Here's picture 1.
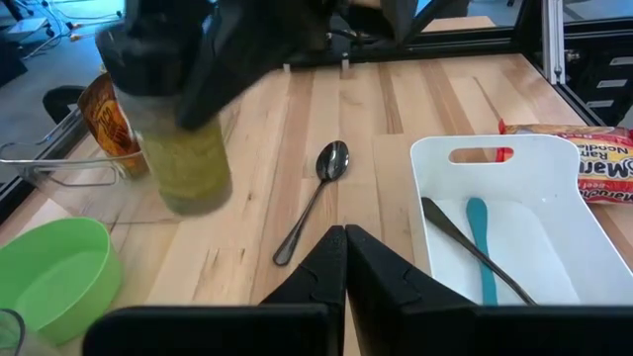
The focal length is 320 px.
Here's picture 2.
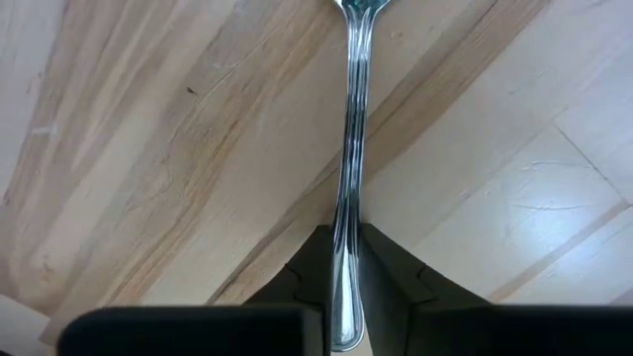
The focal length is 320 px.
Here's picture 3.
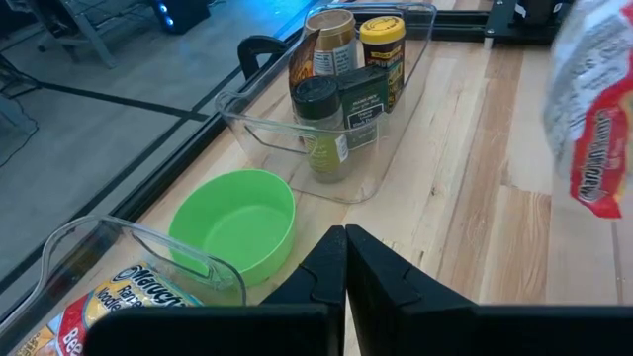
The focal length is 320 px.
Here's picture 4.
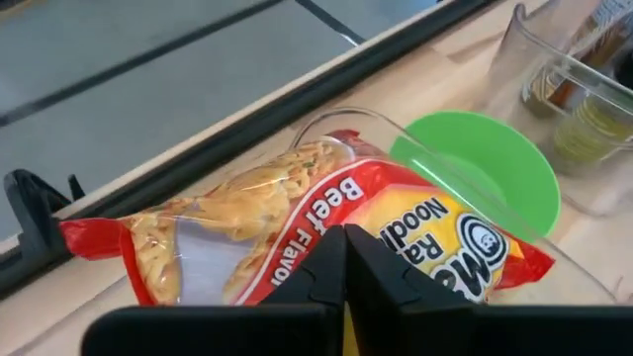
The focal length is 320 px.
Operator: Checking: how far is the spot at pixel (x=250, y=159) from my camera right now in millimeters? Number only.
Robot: 281
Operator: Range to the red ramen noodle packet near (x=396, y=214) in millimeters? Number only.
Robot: 113
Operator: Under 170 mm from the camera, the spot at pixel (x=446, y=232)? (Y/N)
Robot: Y
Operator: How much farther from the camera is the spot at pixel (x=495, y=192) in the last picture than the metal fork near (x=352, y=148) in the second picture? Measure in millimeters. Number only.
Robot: 163
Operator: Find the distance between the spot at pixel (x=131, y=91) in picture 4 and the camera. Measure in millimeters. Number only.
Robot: 1540
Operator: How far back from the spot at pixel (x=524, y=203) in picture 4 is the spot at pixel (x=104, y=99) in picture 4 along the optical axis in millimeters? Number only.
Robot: 1272
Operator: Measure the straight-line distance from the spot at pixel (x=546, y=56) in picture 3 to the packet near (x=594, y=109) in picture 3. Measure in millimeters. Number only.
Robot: 342
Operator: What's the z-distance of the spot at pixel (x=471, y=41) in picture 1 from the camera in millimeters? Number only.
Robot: 586
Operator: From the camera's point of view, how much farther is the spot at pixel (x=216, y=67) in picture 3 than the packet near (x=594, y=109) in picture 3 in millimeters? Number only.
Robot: 2475
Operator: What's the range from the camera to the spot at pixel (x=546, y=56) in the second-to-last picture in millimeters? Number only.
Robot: 454
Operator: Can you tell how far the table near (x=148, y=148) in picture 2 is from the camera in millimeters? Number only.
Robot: 101
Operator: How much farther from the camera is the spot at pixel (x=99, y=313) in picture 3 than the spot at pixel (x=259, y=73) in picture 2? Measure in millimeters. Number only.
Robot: 99
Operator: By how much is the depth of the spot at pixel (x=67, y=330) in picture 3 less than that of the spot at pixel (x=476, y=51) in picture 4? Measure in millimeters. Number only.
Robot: 179
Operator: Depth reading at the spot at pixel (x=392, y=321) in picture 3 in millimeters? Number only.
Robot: 60
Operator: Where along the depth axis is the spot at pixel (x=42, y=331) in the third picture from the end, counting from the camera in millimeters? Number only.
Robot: 136
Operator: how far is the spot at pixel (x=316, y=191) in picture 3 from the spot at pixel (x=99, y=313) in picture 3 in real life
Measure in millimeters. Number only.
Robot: 218
